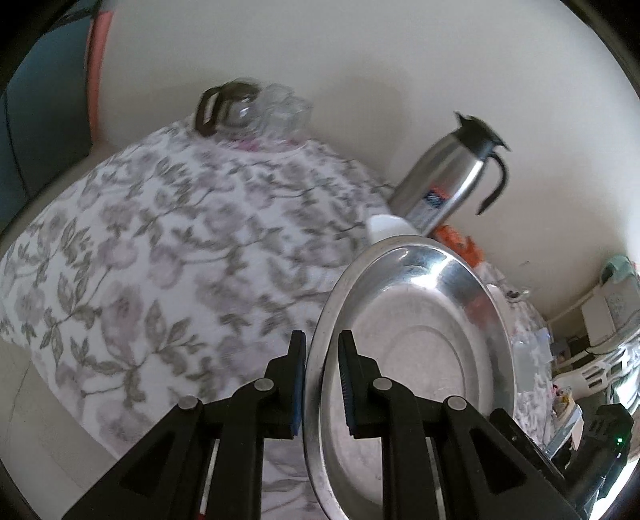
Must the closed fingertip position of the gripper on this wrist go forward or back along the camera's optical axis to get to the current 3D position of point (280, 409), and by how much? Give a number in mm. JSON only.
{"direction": "back", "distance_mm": 59}

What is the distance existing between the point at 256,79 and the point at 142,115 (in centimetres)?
56.6

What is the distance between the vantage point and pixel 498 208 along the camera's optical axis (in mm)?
512

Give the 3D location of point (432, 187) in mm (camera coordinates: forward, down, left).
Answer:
(397, -160, -208)

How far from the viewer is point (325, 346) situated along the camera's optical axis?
0.108 meters

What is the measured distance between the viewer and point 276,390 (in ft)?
0.247

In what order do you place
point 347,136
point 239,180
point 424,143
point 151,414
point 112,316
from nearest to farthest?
point 151,414
point 112,316
point 239,180
point 424,143
point 347,136

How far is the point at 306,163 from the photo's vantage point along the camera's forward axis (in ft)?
1.535

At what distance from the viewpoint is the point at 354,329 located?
0.495ft

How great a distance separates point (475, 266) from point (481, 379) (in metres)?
0.353

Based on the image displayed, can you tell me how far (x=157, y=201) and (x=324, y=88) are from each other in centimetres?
45.5

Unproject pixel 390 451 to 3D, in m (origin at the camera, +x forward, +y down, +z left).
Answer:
(0.051, 0.047, -0.019)

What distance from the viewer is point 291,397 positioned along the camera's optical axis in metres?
0.076

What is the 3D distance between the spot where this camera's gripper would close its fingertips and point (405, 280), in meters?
0.091

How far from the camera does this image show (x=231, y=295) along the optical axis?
0.270m

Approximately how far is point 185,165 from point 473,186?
0.529 metres

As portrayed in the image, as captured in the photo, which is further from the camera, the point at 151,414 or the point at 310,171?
the point at 310,171

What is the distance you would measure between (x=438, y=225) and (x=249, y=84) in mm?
491

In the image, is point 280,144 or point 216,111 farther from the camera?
point 280,144

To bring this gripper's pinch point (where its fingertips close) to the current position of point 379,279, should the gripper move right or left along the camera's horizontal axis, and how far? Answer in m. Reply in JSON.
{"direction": "right", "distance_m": 0.041}

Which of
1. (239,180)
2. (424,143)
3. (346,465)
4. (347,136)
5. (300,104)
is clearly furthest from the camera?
(347,136)

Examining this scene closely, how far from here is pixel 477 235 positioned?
59.0cm

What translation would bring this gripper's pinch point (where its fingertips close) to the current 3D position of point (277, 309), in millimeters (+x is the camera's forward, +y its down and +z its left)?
(153, 6, 48)

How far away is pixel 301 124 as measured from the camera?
1.514 feet

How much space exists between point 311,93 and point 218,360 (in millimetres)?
595

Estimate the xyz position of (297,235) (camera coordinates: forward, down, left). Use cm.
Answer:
(35.5, -5.8, 3.1)

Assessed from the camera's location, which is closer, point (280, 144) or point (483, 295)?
point (483, 295)
